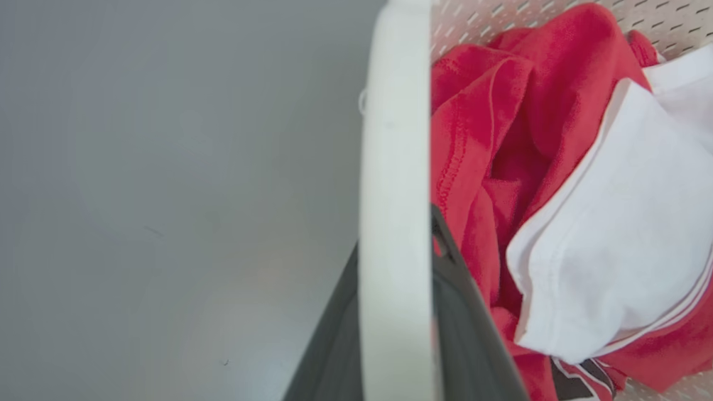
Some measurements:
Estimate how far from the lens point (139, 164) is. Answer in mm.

~209 mm

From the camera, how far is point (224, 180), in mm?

~212 mm

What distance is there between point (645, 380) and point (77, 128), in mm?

~335 mm

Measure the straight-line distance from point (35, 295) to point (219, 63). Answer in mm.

~173 mm

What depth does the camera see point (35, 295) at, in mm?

~213 mm

